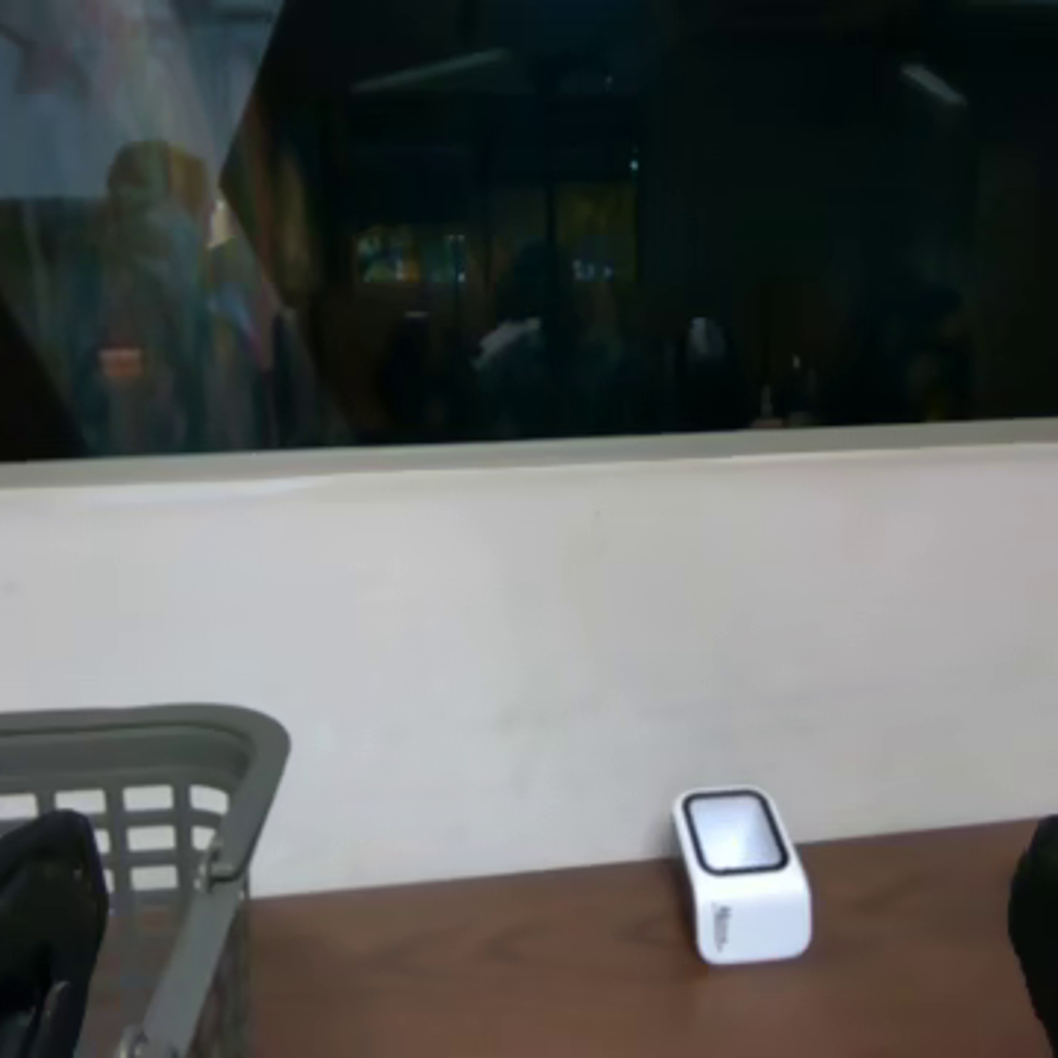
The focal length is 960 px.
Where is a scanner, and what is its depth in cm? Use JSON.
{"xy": [739, 877], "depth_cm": 71.3}
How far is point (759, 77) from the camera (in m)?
0.785
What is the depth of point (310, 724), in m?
0.783
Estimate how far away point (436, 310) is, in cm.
77.7
